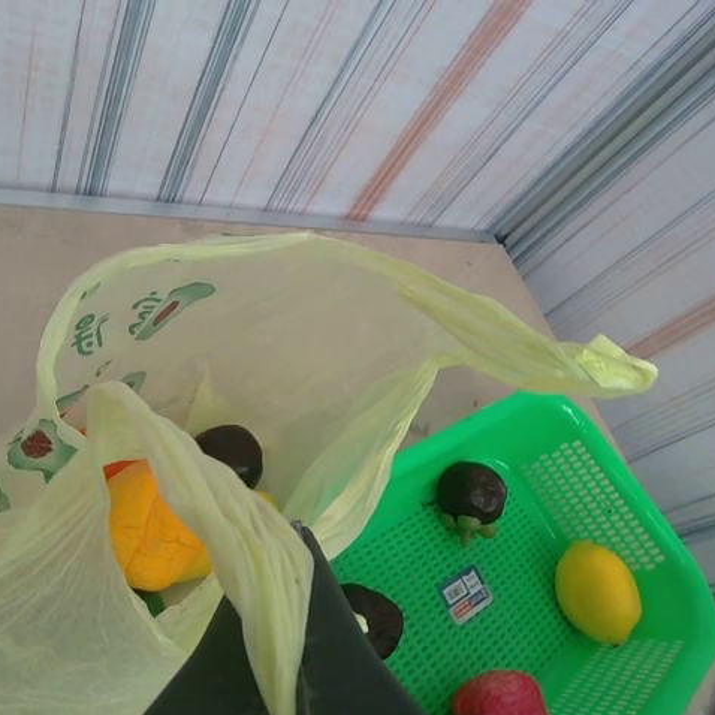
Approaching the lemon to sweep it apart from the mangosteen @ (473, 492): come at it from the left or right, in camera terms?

left

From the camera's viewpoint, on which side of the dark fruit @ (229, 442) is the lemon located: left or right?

right

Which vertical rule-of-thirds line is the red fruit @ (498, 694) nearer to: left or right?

right

